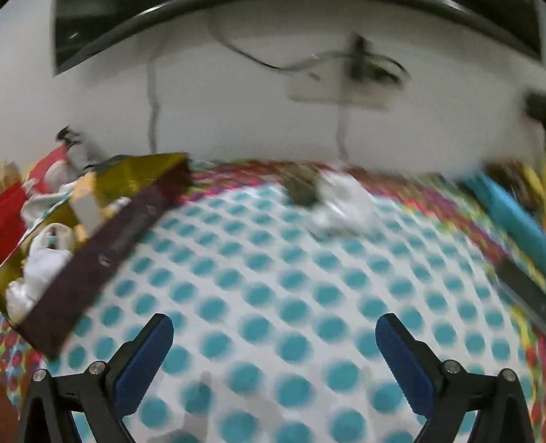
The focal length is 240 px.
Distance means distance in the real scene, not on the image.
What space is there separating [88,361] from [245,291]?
6.18 inches

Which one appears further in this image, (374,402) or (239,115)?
(239,115)

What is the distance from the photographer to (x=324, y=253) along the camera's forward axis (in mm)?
233

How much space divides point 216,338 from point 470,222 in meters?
0.362

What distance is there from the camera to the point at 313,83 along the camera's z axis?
35.4 cm

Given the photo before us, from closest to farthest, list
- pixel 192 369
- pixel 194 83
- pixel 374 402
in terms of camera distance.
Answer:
1. pixel 374 402
2. pixel 192 369
3. pixel 194 83

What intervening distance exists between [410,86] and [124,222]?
463 millimetres

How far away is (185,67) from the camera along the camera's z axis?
14.69 inches

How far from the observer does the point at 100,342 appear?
0.487 feet

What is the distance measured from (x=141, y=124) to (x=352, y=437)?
611mm

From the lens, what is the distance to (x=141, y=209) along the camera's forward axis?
10.11 inches

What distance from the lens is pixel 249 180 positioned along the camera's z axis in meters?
0.378

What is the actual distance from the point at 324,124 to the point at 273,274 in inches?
11.75

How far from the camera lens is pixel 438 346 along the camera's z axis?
0.448 feet

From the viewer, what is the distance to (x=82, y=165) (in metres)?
0.460

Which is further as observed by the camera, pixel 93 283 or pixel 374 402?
pixel 93 283

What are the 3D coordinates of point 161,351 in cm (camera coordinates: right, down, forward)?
(-5.0, 5.6, 8.7)

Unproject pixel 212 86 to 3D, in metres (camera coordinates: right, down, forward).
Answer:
(-0.112, -0.253, 0.390)

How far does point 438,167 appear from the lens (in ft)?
1.245

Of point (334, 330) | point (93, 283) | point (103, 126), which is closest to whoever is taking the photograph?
point (334, 330)

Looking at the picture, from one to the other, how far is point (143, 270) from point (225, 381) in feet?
0.489

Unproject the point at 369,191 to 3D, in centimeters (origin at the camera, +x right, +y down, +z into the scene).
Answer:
(14.2, -4.6, 33.7)

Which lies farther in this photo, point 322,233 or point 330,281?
point 322,233
